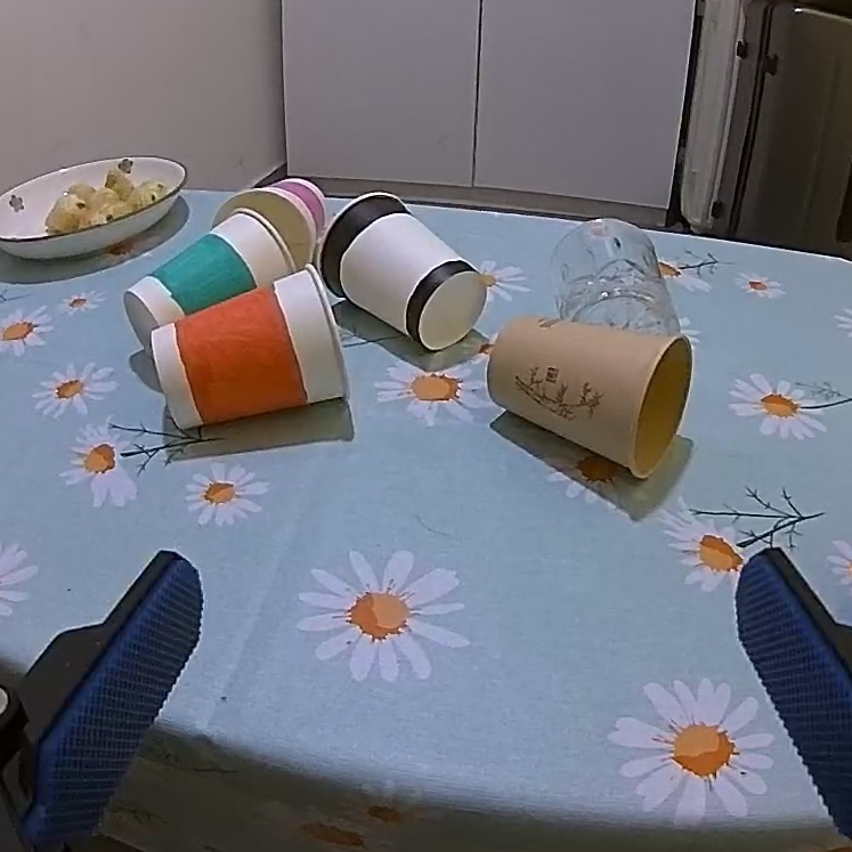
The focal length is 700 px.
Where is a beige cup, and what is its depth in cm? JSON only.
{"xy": [601, 388], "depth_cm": 30.9}
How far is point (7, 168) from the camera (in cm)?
83.7
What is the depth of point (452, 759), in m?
0.211
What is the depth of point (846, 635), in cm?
8.2
